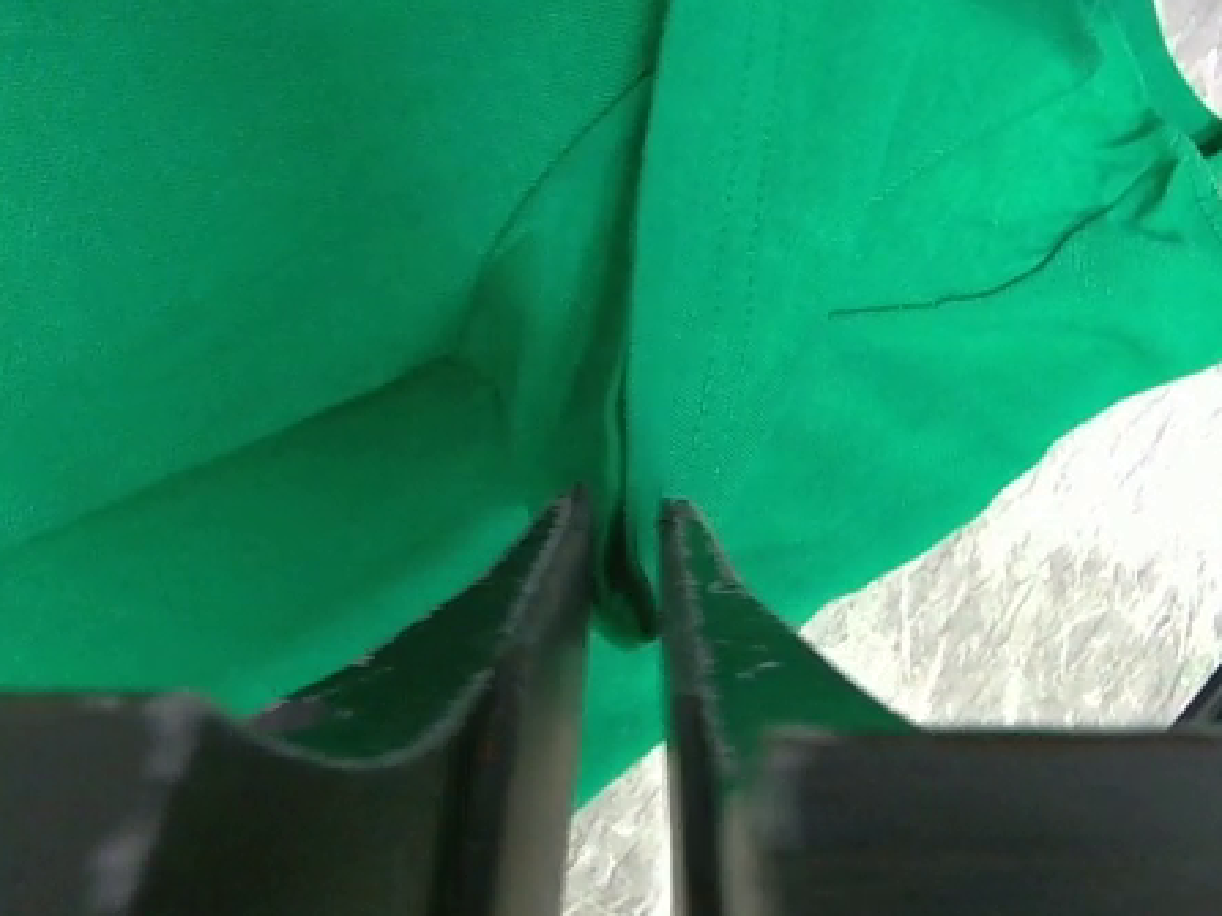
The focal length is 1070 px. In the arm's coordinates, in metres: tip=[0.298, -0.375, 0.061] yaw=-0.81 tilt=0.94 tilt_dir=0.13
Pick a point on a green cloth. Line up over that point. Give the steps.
Green cloth: pixel (351, 140)
Where the gripper would land: (486, 466)
Gap right in the image ≈ -0.022 m
Gap up in the image ≈ 0.052 m
Image right, in the arm's axes = (cos(yaw), sin(yaw)) = (cos(-0.81), sin(-0.81)) = (0.689, -0.724)
Image up, in the arm's axes = (-sin(yaw), cos(yaw)) = (0.724, 0.689)
Move = gap right × image right + gap up × image up = -0.022 × (0.689, -0.724) + 0.052 × (0.724, 0.689) = (0.022, 0.052) m
Goal = tip + move = (0.298, -0.375) + (0.022, 0.052) = (0.320, -0.323) m
Length of the move = √(0.022² + 0.052²) = 0.056 m
Lined up before the move (within 0.02 m)? 0.056 ≥ 0.02, so no
